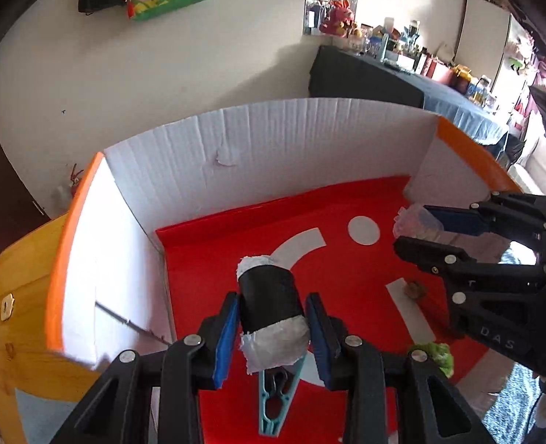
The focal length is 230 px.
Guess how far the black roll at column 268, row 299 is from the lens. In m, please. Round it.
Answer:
Close to 0.11 m.
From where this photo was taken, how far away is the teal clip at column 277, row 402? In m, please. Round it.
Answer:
0.11 m, roughly.
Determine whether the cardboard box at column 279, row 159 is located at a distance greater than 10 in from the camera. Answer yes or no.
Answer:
no
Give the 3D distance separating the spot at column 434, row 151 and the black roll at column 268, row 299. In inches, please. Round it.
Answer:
That's roughly 8 in.
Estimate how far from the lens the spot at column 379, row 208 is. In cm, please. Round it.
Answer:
Maybe 22 cm.
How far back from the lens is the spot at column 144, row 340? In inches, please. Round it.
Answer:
Depth: 4 in.
